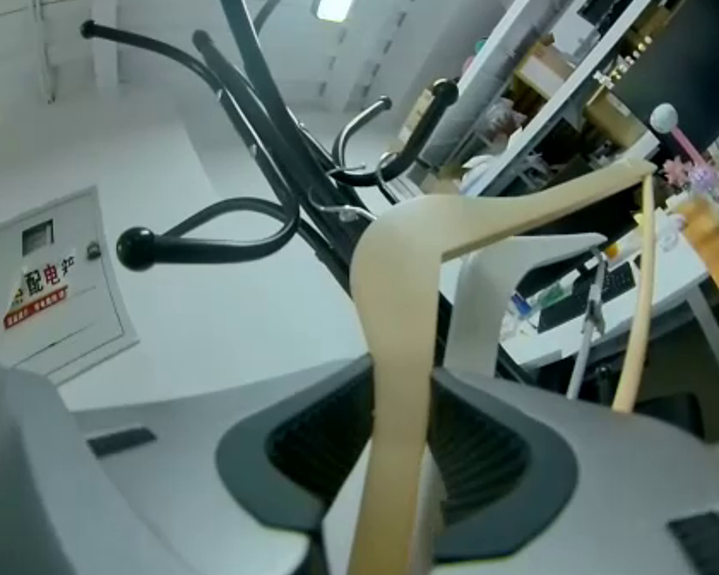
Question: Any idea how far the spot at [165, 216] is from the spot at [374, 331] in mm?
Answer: 946 millimetres.

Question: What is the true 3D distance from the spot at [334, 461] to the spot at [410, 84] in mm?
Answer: 2417 millimetres.

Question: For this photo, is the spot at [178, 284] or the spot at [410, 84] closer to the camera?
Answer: The spot at [178, 284].

